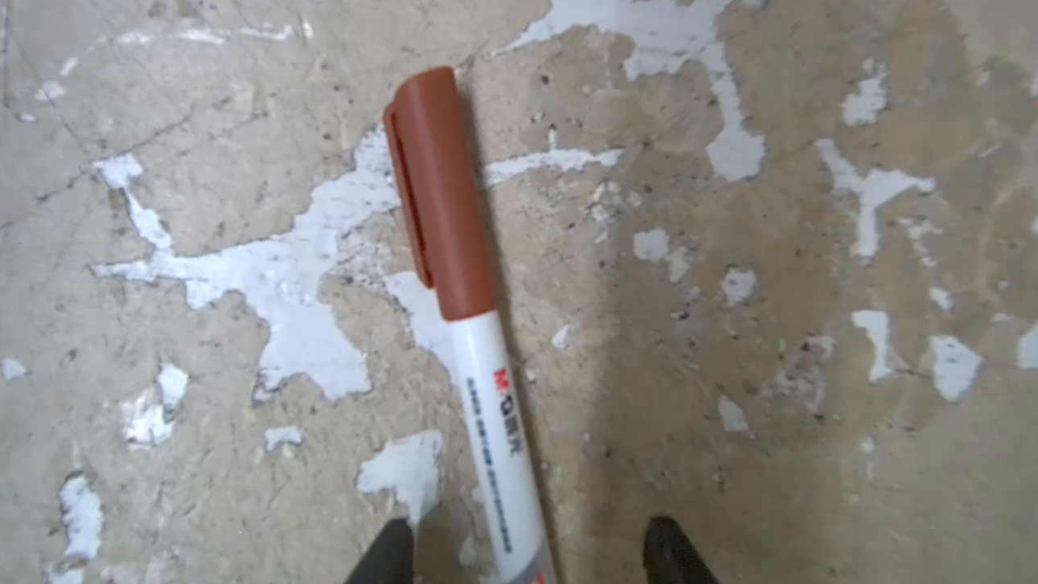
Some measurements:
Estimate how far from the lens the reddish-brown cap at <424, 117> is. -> Its depth is about 9.7 centimetres.
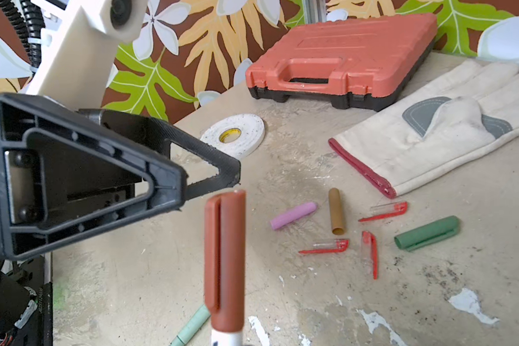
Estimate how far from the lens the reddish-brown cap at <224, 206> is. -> Its depth is about 9.1 centimetres.
